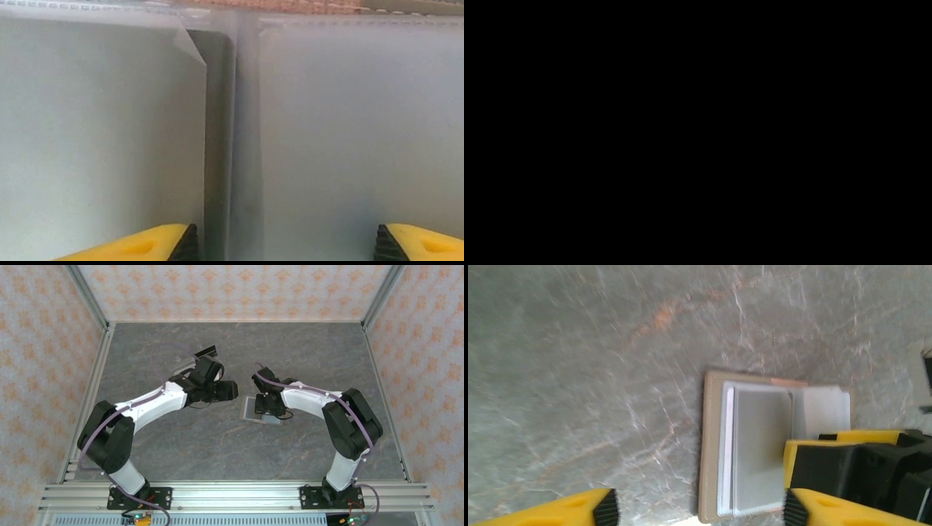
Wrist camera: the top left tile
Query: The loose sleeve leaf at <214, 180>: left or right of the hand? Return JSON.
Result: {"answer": "left"}
